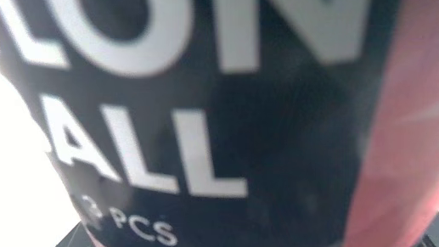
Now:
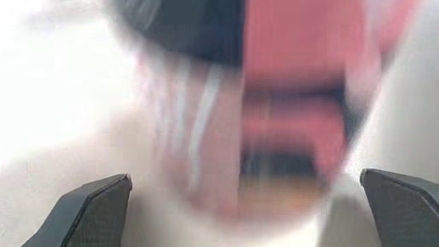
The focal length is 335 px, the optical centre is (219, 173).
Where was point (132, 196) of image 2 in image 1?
out of view
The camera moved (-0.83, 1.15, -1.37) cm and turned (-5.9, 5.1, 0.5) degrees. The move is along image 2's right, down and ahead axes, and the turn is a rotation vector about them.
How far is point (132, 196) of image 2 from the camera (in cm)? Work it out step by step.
Match in image 1: out of view, so can't triangulate
Depth: about 11.1 cm
